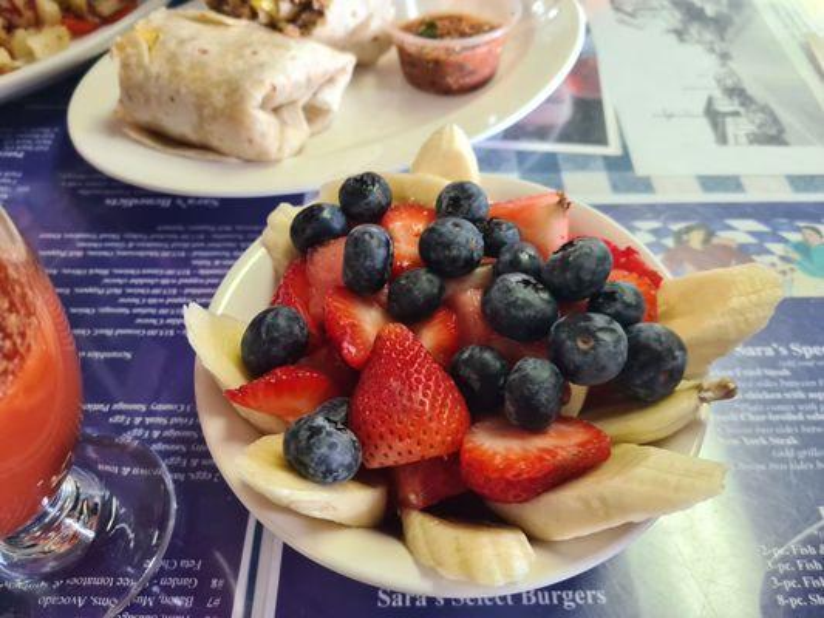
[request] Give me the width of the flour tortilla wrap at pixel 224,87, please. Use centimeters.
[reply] 6
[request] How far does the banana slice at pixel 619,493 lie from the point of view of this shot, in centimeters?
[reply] 30
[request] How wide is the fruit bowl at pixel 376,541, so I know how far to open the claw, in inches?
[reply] 5
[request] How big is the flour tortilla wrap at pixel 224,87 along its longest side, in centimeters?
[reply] 10
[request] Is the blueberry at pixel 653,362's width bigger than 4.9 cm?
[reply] No.
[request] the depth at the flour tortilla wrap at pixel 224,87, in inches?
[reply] 21
